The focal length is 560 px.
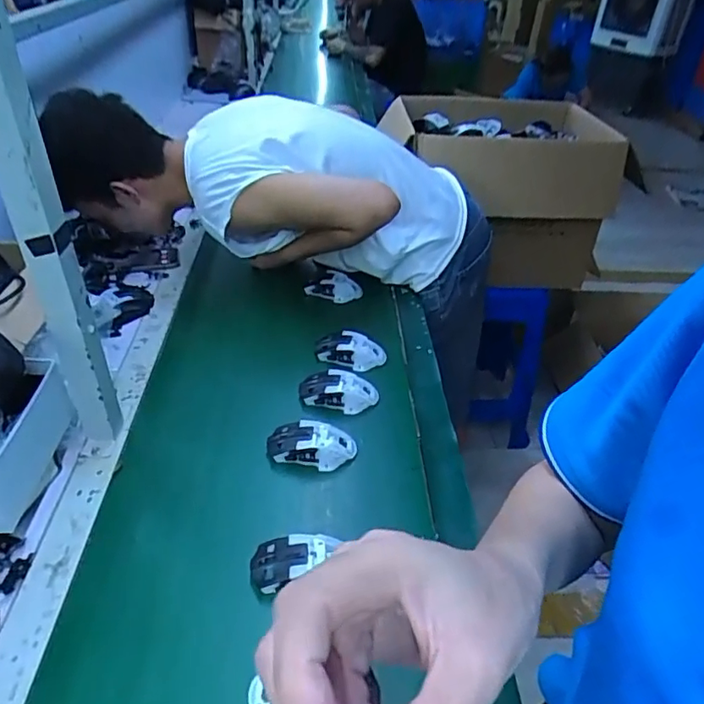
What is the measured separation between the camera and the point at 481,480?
1.691m

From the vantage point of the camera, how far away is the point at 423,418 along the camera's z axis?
805 millimetres

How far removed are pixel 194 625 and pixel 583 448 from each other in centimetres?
53.3

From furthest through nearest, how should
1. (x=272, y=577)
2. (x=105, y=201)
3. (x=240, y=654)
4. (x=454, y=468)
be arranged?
1. (x=105, y=201)
2. (x=454, y=468)
3. (x=240, y=654)
4. (x=272, y=577)

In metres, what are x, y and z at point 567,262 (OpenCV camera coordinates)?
(0.519, -0.215, 1.344)

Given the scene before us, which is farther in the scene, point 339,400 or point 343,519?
point 339,400

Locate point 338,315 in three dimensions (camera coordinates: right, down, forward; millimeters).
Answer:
(-25, -69, 1045)

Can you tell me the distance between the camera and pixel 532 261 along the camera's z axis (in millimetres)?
1316

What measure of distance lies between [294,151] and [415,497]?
57.4 cm

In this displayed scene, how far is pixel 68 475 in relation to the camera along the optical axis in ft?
2.334

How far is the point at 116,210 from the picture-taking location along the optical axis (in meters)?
1.056

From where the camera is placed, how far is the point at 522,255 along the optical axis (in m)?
1.307

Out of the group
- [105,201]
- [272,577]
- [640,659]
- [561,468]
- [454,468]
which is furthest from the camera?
[105,201]

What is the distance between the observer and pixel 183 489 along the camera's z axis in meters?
0.722

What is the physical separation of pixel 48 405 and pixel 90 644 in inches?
10.98

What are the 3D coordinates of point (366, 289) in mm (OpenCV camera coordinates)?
(28, -118, 1056)

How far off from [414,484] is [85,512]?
402 mm

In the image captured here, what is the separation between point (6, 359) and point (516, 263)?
42.23 inches

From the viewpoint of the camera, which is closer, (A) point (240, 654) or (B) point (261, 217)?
(A) point (240, 654)

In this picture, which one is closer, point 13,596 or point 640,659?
point 640,659

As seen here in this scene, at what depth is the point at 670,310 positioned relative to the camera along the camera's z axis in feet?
0.953

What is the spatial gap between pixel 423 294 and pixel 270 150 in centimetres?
37.4

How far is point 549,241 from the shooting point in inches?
51.53
